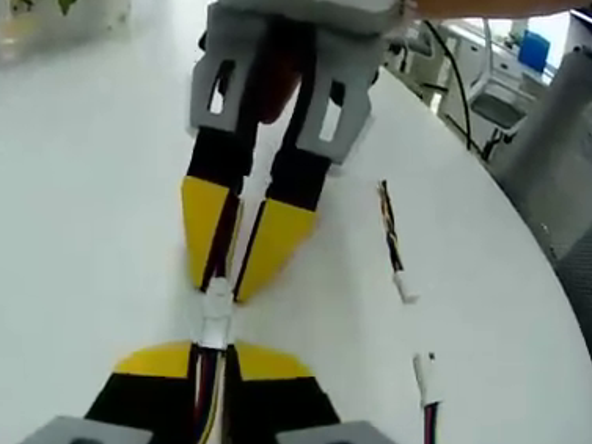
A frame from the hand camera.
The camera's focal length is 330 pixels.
Query: camera-to-point (x=427, y=229) minus camera-to-point (x=317, y=66)? Answer in a sentence.
Result: I'd say 3.1 inches.
Query: Point (x=285, y=234) — depth? Tell me briefly.
Result: Approximately 5.2 inches.
Query: If you measured straight from point (x=285, y=234) to point (x=385, y=25) with a ruler, what would you get? Tell me briefly.
Result: Best guess: 3.8 inches.
Query: Distance between point (x=407, y=141) and point (x=464, y=338) please
Tell me briefly.
Result: Straight line: 7.9 inches.
Query: What's the distance to point (x=464, y=338) from the camera position? Tell me briefly.
Result: Around 6.0 inches.
Query: Which is nearer to us in this shot, point (x=346, y=258) or point (x=385, y=25)? Tell me briefly.
Result: Point (x=385, y=25), it seems.
Query: depth of point (x=407, y=141)
Tell me briefly.
Result: 11.9 inches from the camera.
